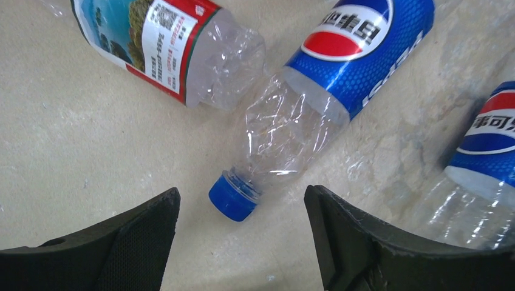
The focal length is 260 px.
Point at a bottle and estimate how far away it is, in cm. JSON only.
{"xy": [365, 37], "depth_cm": 13.8}
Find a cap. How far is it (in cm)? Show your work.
Location: (233, 204)
Endpoints: (214, 184), (248, 215)
Apparent span = √((248 − 214)² + (215 − 184)²) = 46 px
True span ≈ 2.8 cm
Distance from the camera = focal length × true span ÷ apparent span = 260 × 2.8 ÷ 46 = 15.8 cm
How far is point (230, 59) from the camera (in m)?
0.132
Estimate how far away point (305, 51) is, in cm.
15.0
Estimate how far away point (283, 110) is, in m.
0.149
